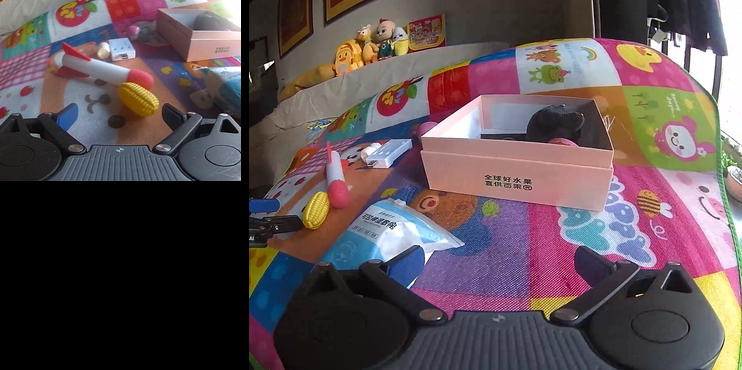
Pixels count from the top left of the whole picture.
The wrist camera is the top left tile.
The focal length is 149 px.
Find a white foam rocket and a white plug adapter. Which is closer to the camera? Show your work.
White foam rocket: pixel (98, 67), depth ≈ 23.7 cm
White plug adapter: pixel (122, 52), depth ≈ 29.8 cm
Depths: 23.7 < 29.8
Closer: white foam rocket
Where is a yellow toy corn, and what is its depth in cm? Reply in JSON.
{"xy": [138, 101], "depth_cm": 16.9}
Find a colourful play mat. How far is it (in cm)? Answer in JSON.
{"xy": [29, 81], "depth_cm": 26.2}
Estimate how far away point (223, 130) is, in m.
0.08
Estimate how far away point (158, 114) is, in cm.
18.4
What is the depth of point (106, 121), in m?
0.18
